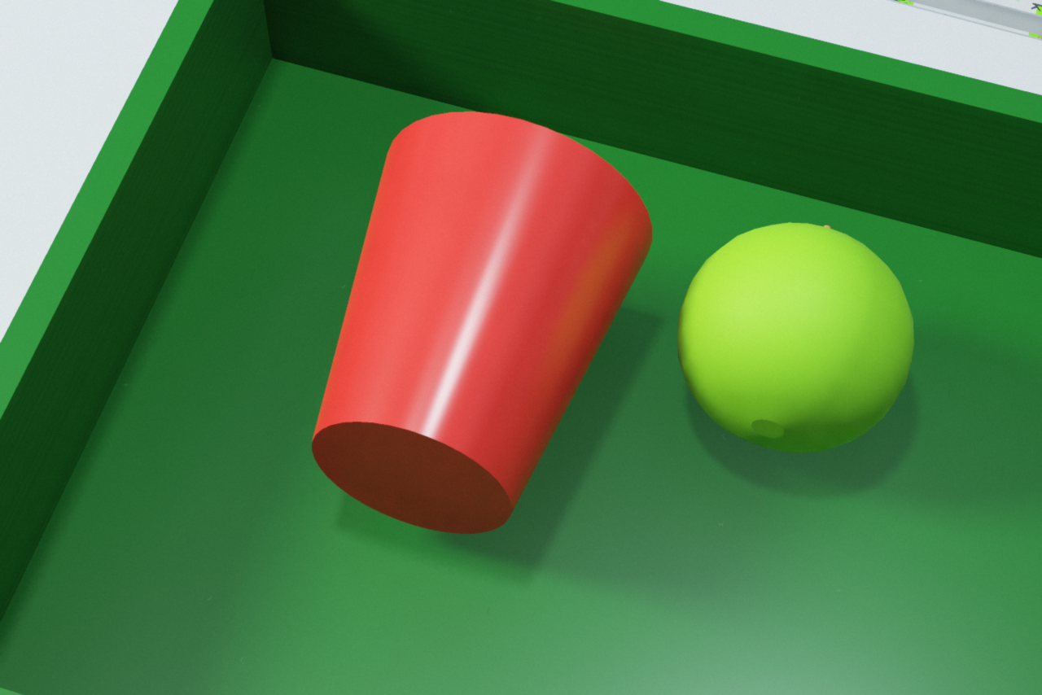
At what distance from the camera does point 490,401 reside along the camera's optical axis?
24.36 inches

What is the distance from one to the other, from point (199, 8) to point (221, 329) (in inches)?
4.26

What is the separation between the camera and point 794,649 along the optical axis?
0.659 m

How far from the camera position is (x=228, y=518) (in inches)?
26.80

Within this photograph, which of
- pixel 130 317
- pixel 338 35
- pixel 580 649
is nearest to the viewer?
pixel 580 649

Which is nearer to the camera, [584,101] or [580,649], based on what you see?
[580,649]

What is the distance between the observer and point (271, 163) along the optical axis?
2.469 feet

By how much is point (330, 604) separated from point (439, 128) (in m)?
0.154

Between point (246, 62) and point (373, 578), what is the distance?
19.9 cm

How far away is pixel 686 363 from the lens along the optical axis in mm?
663

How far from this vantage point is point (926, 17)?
792 millimetres

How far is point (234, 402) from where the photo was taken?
0.703m

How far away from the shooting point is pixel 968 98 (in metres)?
0.679

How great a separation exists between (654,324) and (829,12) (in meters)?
0.157

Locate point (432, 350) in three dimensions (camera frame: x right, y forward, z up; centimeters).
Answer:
(-2.6, 61.9, -0.1)

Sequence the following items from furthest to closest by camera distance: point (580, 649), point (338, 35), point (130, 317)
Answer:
point (338, 35)
point (130, 317)
point (580, 649)

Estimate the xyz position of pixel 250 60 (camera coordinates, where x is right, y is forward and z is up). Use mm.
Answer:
(-97, 753, 103)

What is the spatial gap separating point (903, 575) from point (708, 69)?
0.588ft

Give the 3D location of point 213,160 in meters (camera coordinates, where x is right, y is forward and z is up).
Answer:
(-0.109, 0.743, 0.066)

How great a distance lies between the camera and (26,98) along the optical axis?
2.529 feet

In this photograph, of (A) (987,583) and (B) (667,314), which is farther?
(B) (667,314)

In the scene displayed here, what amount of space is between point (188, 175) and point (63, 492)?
0.386 ft

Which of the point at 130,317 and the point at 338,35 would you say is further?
the point at 338,35
